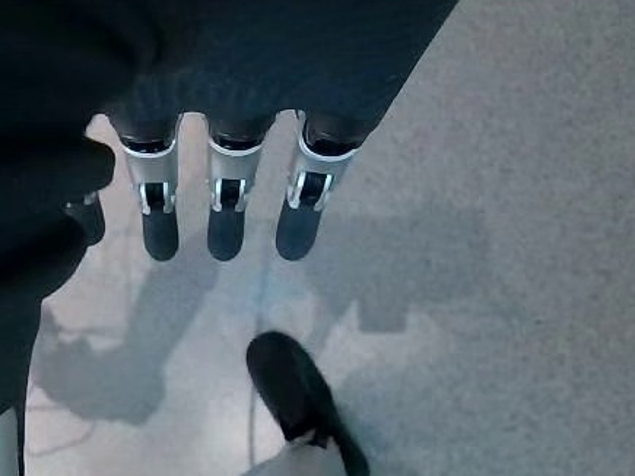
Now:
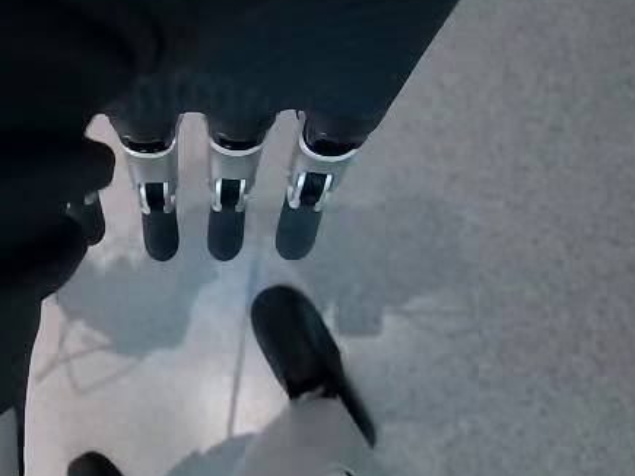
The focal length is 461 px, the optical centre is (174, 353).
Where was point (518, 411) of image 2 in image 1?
[505, 436]
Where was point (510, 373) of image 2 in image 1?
[492, 401]
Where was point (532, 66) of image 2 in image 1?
[478, 117]
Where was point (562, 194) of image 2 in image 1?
[520, 232]
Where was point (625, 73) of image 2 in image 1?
[568, 115]
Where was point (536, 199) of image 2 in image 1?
[496, 238]
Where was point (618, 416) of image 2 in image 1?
[601, 436]
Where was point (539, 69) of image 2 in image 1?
[485, 119]
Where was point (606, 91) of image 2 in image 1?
[551, 133]
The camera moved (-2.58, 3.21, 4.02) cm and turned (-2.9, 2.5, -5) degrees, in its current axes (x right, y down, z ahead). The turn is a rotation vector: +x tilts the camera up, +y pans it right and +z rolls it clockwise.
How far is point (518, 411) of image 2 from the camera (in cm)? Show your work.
Match in image 1: (505, 436)
Lens distortion: small
Corrected for the turn = (505, 436) rotated by (2.9, -2.5, 5) degrees = (466, 437)
Parallax in x = 466 - 518 = -52 px
Pixels from centre = 466 - 174 = 292 px
Depth = (focal length × move right - pixels from centre × move ahead) / parallax = (461 × (-2.58) - 292 × 4.02) / (-52) = (-1189.38 - 1173.84) / (-52) = -2363.22 / (-52) = 45.4 cm
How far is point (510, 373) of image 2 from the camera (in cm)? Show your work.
Match in image 1: (492, 401)
Lens distortion: small
Corrected for the turn = (492, 401) rotated by (2.9, -2.5, 5) degrees = (457, 402)
Parallax in x = 457 - 510 = -53 px
Pixels from centre = 457 - 174 = 283 px
Depth = (focal length × move right - pixels from centre × move ahead) / parallax = (461 × (-2.58) - 283 × 4.02) / (-53) = (-1189.38 - 1137.66) / (-53) = -2327.04 / (-53) = 43.9 cm
